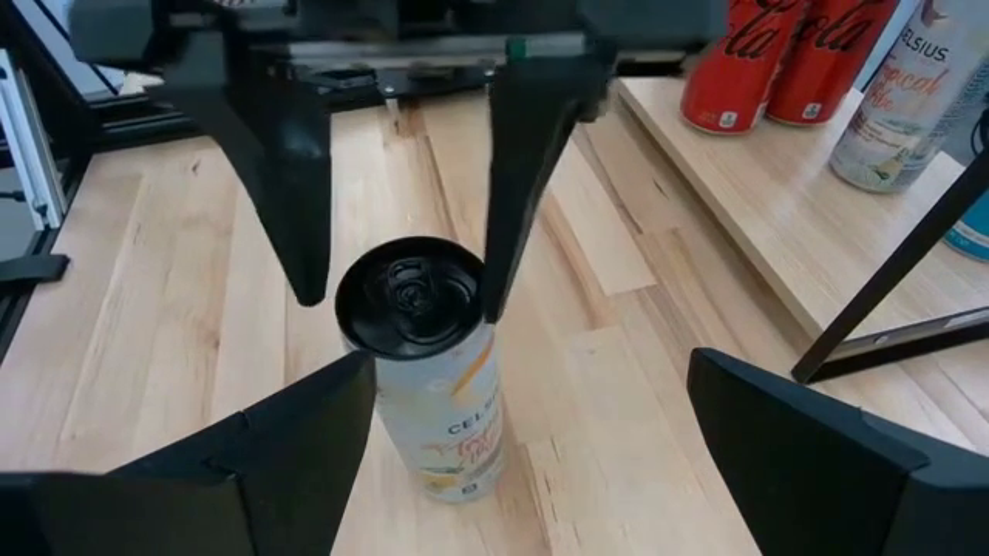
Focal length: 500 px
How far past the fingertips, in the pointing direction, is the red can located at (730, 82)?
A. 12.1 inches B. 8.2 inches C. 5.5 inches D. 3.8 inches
A. 12.1 inches
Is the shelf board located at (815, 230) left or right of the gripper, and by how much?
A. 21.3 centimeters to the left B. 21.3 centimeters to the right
B. 21.3 centimeters to the right
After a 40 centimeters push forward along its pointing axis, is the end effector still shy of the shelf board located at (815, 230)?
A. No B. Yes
A. No
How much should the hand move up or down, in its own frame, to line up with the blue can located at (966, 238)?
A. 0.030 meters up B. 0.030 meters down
B. 0.030 meters down
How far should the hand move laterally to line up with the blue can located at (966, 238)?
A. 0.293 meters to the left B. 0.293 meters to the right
B. 0.293 meters to the right
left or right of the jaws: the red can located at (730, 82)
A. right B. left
A. right
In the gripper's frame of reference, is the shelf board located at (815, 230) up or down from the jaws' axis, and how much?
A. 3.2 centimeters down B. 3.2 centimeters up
A. 3.2 centimeters down
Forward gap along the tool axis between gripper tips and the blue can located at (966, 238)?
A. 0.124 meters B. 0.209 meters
B. 0.209 meters
